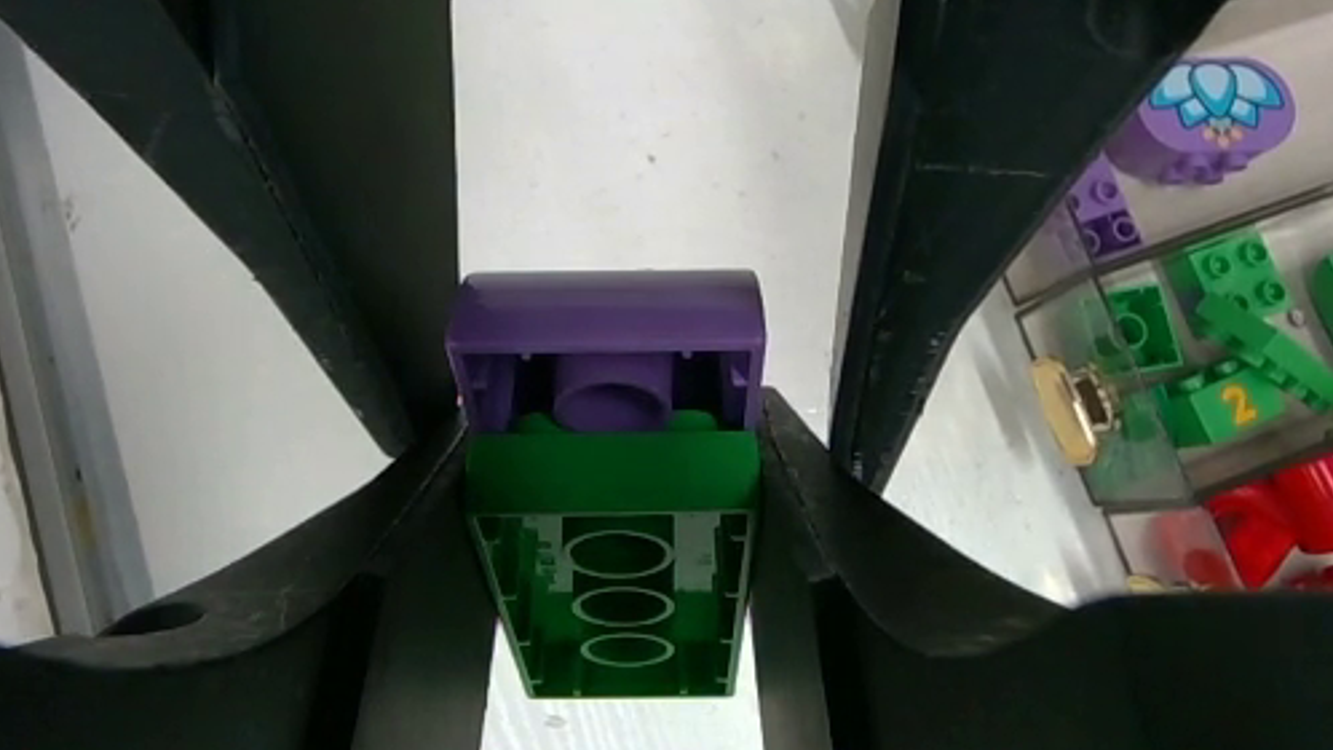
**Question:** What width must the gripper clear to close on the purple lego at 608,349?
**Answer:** ~0.018 m

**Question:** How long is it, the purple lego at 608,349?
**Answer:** ~0.033 m

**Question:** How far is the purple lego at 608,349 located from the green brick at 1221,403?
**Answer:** ~0.335 m

